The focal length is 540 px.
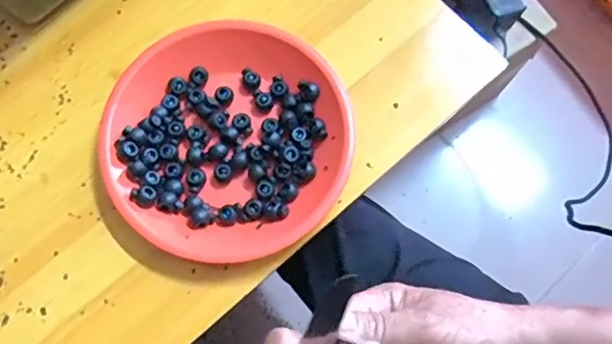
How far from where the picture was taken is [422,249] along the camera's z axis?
554 millimetres

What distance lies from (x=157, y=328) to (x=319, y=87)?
0.23 m

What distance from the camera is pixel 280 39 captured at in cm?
44.0

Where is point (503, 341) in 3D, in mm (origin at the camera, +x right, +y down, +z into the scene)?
(119, 102, 325)

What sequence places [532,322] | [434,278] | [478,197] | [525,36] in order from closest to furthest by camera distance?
[532,322]
[434,278]
[525,36]
[478,197]

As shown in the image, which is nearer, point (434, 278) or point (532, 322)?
point (532, 322)

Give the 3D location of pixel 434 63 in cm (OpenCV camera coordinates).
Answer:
(11.0, -9.3, 47.1)

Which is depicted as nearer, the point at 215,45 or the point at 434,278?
the point at 215,45

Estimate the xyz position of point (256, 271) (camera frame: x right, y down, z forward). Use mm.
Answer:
(-38, 77, 414)

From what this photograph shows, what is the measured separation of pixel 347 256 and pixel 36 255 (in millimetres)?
272

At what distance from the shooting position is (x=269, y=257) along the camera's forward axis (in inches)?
16.06

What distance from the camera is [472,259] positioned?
97.2cm

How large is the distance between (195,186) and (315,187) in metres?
0.10

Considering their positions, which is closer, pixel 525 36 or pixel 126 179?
pixel 126 179

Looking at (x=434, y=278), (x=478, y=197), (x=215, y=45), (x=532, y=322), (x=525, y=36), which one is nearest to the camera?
(x=532, y=322)

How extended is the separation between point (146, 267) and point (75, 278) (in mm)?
56

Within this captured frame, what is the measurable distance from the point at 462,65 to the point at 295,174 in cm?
17.3

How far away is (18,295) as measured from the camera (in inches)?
16.40

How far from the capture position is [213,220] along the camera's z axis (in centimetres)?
42.3

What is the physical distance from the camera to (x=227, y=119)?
1.451 ft

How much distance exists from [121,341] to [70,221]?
0.345ft

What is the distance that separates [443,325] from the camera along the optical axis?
31.5 cm

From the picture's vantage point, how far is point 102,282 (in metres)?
0.42
